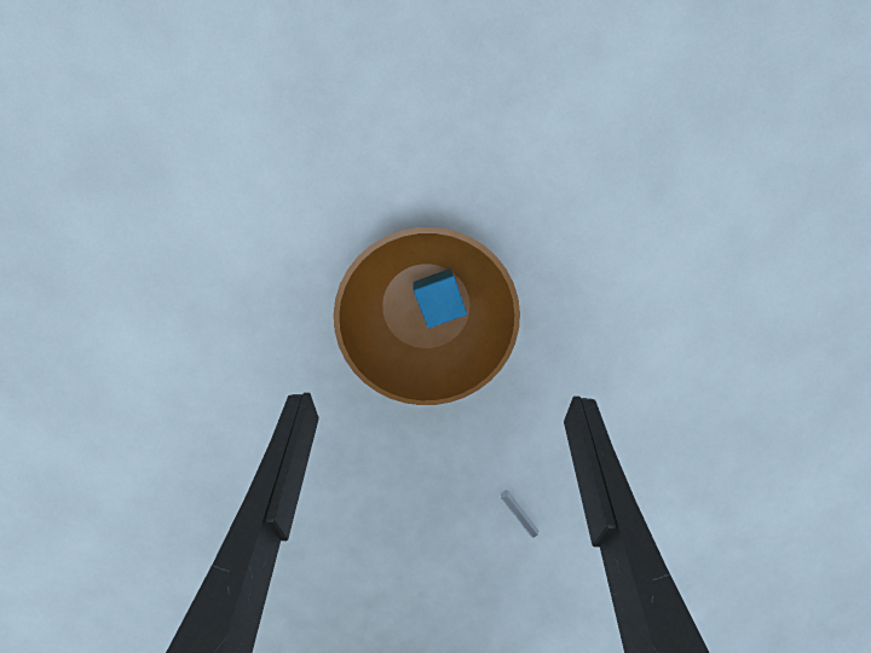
Question: Along the direction of approach, how far does the bowl located at x=398, y=328 lie ahead of the tips? Roughly is fine.
Answer: 103 mm

Question: What is the remaining forward travel for the fingers to reach the driver bit located at x=519, y=514? Roughly is fine.
Answer: 44 mm

Question: How far does the hand need to go straight ahead to be even with the block located at x=439, y=298? Roughly is fine.
Answer: 94 mm

Question: The point at x=846, y=174 within 200 mm of the fingers' ends?
Answer: Nope

Question: tool tip to the point at x=324, y=506, distance please
Roughly is fine.
Answer: 210 mm

Question: For the bowl located at x=398, y=328, what's the left/right correction for the gripper? Roughly is fine.
Answer: Left 26 mm

Question: Lateral offset, tool tip to the driver bit located at x=519, y=514? Roughly is fine.
Answer: Right 57 mm

